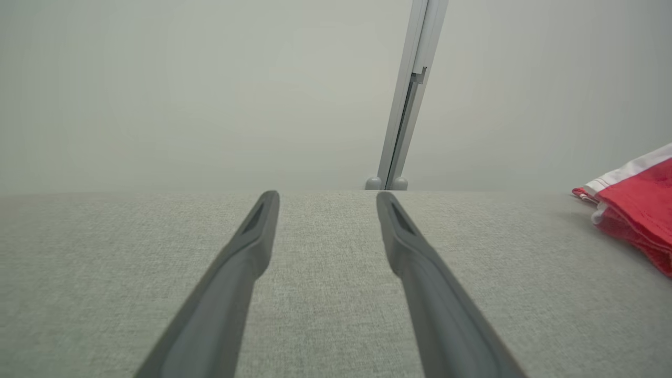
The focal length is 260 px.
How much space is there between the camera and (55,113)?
0.490 meters

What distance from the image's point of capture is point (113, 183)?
1.883ft

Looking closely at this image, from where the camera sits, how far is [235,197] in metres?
0.302

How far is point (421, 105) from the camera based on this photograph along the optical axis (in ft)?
1.912

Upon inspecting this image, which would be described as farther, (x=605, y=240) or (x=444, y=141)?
(x=444, y=141)

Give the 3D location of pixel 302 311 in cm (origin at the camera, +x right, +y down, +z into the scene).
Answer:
(-2.1, 8.4, 16.7)

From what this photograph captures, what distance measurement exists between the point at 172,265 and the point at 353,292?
137 millimetres

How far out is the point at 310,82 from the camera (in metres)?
0.526

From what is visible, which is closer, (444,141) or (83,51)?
(83,51)

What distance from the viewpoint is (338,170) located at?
24.85 inches

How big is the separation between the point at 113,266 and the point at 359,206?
0.226 meters

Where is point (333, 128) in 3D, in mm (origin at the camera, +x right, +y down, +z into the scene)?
(-4, -120, 579)

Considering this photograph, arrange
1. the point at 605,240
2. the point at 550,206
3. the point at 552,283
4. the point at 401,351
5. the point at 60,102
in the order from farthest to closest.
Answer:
the point at 60,102 → the point at 550,206 → the point at 605,240 → the point at 552,283 → the point at 401,351

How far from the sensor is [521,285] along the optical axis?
0.655 ft

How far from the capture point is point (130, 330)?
0.477ft

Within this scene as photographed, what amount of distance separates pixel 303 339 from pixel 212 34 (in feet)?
1.713

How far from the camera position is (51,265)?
183 millimetres

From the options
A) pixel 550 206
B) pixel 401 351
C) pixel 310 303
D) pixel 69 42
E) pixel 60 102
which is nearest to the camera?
pixel 401 351

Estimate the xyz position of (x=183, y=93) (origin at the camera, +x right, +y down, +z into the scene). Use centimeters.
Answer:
(-30.1, -17.5, 50.5)

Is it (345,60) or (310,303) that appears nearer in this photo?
(310,303)

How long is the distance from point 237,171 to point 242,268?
57.0 cm

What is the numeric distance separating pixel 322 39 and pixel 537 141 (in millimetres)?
612

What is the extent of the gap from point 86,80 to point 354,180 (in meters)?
0.586
